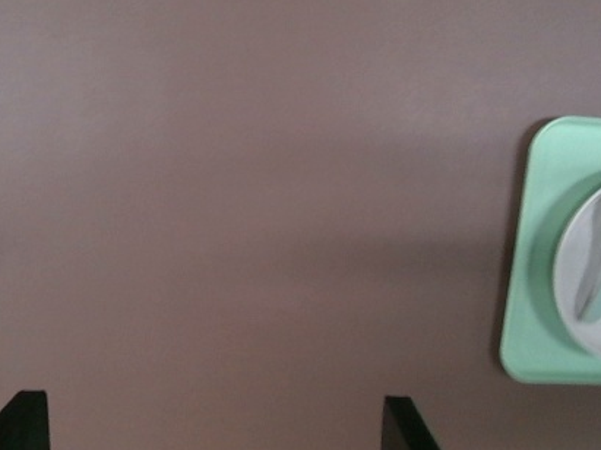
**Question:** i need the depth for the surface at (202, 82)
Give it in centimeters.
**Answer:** around 50.0 centimeters

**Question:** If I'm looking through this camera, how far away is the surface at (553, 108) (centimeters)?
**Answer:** around 55.9 centimeters

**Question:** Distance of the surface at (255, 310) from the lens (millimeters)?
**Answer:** around 545 millimeters

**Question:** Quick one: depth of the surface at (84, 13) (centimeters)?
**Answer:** around 47.4 centimeters

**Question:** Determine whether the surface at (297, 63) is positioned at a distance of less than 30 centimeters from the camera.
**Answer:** no

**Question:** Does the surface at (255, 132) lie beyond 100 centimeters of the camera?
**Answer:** no

